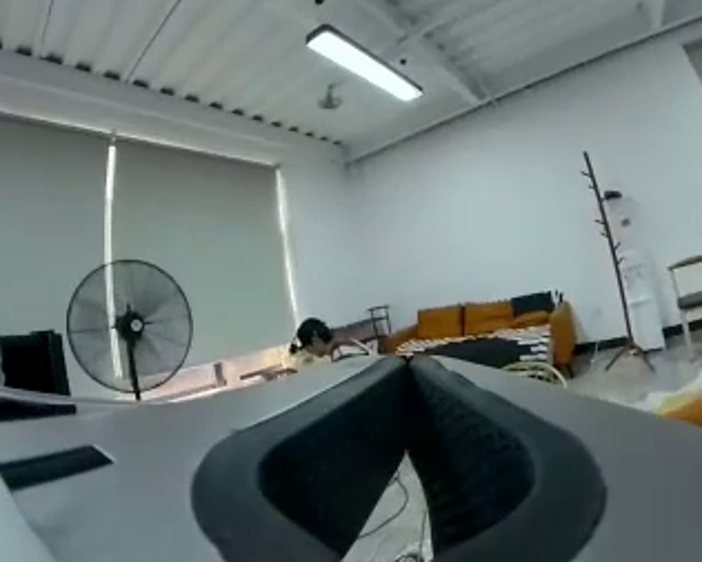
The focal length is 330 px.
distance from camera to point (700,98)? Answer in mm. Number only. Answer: 1692
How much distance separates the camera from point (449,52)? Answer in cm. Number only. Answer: 237.5
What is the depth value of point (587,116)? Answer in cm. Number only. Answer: 241.5
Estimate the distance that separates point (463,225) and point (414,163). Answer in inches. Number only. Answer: 38.9
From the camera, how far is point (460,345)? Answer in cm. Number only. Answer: 302.7
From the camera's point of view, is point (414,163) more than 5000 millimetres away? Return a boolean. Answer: False
